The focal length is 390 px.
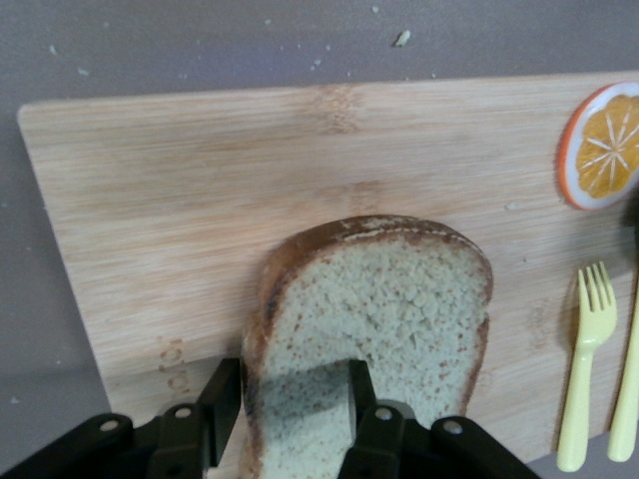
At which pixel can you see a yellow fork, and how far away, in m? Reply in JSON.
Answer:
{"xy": [584, 370], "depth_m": 0.228}

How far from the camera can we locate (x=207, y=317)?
149mm

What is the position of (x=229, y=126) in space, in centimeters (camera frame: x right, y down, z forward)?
(-3.1, -3.9, 12.9)

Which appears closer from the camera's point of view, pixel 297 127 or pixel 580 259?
pixel 297 127

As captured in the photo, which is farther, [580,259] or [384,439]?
[580,259]

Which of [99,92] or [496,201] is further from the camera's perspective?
[496,201]

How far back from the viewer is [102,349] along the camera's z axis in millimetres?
141

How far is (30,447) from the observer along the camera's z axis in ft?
0.525

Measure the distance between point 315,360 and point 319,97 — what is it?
9.8 cm

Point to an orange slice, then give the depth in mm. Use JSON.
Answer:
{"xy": [604, 147], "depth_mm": 177}

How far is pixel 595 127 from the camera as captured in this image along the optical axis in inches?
6.75

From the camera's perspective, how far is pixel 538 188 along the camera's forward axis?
6.99 inches

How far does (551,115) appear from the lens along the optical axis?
6.57 inches

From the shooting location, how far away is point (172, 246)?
136 millimetres

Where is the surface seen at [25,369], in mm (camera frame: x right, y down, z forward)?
(-115, 50, 149)

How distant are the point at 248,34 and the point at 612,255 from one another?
21.4 cm

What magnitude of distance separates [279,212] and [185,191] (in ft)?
0.111

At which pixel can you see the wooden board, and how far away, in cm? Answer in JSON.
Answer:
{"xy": [181, 200], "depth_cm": 13.2}

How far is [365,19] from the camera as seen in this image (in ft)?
0.475

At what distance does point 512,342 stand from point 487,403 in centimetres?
4.1
